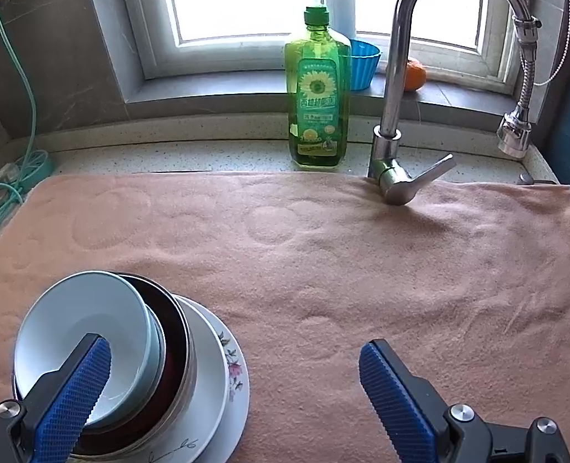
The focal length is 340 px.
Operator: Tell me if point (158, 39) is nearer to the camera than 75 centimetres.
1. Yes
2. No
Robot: 1
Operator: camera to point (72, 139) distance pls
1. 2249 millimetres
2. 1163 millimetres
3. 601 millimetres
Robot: 3
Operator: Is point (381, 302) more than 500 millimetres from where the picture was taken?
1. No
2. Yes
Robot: 1
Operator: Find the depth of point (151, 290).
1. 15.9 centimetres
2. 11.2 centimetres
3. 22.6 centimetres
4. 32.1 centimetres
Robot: 3
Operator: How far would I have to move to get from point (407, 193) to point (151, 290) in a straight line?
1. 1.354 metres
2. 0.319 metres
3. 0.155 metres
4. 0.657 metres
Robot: 2
